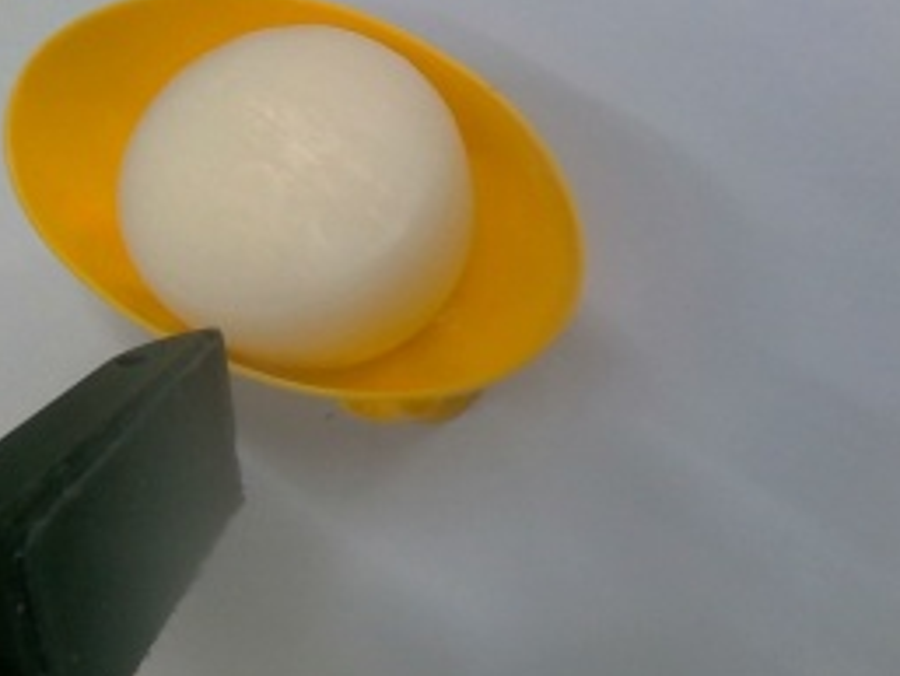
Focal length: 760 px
### Judging by the image, how wide do you think the white ball located at <295, 194> is, in inches? Roughly is fine. Say it as you would aloud.
three inches

### I'd like the distance from the camera to the white ball located at <295, 194>. I need it in inches. Roughly is fine. Say it as you would aloud.
six inches

